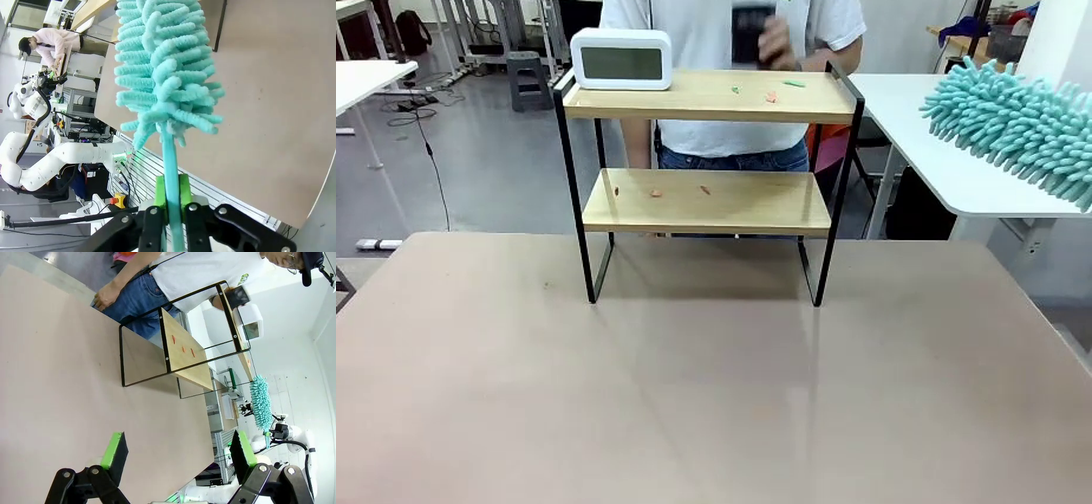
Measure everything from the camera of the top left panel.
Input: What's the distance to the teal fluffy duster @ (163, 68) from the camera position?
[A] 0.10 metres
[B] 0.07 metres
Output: [A]
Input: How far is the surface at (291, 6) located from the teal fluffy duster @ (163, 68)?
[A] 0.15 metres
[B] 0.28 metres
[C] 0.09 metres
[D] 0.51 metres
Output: [D]
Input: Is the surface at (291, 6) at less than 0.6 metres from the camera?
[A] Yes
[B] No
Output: [A]
